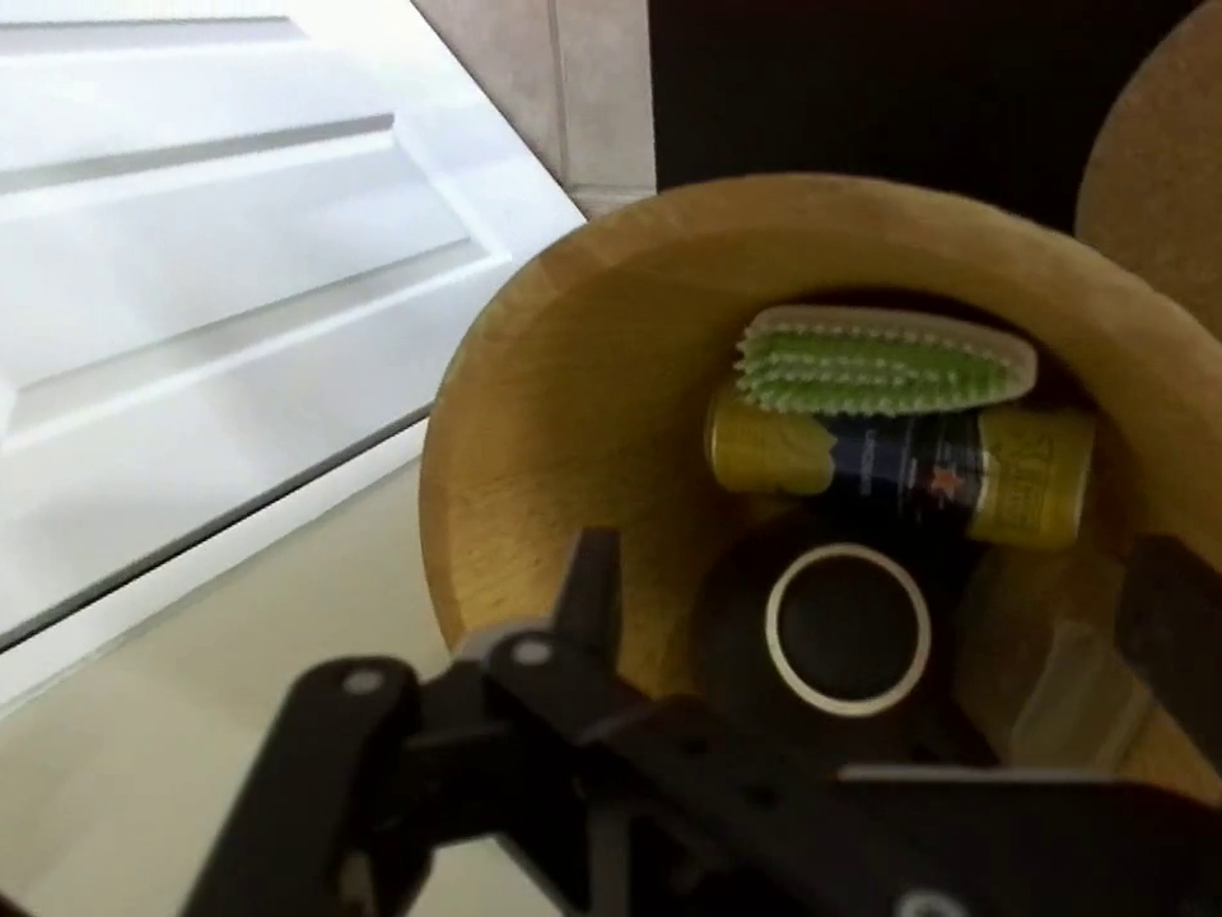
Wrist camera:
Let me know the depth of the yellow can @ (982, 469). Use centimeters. Looks like 33.7 centimeters.
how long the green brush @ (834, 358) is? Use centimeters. Somewhere around 10.1 centimeters.
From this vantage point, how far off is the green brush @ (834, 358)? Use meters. It's 0.328 meters away.
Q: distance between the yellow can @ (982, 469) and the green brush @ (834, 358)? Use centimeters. About 6.8 centimeters apart.
